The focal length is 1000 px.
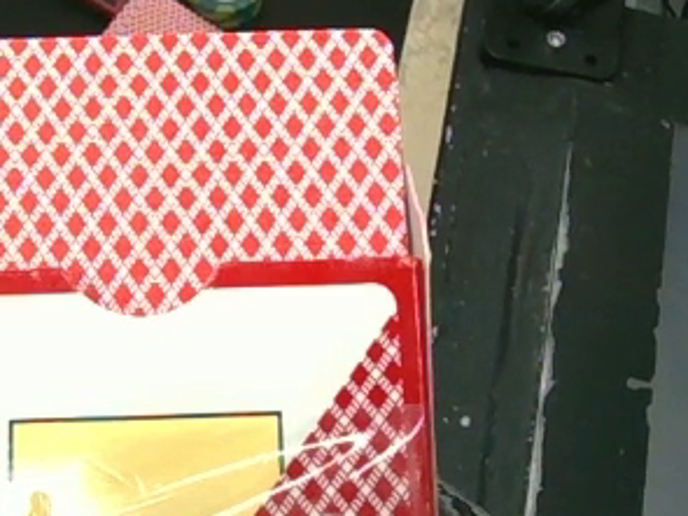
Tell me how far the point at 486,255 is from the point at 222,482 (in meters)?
0.396

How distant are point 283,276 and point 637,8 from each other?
1.629 feet

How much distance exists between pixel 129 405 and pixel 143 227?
0.021m

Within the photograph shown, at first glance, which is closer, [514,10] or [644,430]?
[644,430]

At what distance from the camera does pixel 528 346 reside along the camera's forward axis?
0.477 metres

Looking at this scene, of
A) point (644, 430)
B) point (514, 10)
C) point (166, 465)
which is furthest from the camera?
point (514, 10)

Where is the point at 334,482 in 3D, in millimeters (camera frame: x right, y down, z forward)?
(-1, 25, 110)

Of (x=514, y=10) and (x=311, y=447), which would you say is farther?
(x=514, y=10)

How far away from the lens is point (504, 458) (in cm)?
45.2

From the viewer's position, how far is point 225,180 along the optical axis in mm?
121

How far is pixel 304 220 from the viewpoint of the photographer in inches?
4.73

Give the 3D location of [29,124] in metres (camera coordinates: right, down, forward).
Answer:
(-0.039, -0.016, 0.121)

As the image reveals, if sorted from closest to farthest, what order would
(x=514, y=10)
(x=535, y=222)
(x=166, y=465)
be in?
(x=166, y=465) → (x=535, y=222) → (x=514, y=10)

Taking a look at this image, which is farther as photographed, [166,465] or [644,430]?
[644,430]

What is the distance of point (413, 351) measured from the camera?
11.5 cm

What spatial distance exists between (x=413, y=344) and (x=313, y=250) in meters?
0.016

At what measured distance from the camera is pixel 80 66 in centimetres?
12.4

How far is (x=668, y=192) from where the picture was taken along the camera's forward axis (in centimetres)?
52.0

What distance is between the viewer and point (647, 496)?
452mm

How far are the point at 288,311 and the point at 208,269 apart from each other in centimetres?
1.1

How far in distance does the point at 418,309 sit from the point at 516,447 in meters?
0.353

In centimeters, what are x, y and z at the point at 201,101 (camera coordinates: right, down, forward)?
(-1.8, -1.9, 12.4)

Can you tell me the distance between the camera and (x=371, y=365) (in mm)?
114
